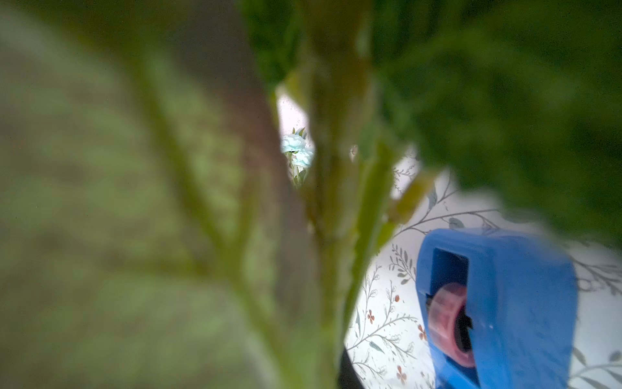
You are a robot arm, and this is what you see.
- how far away is the spot at pixel x=286, y=328 from the camera in this shot
[cm] Roughly is fine. Say it as you would aloud.
- Five centimetres
- Depth estimate for the spot at pixel x=437, y=212, please. [cm] Roughly is fine. Say it as you would aloud.
- Nineteen centimetres
- Tell me the distance from the camera to the spot at pixel x=454, y=207. [cm] Roughly is fine. Say it as you would aloud.
- Eighteen centimetres
- Checking: how far is the spot at pixel x=379, y=267 from my camera right now (cm)? Roughly is fine. Say it as you would aloud.
- Twenty-six centimetres
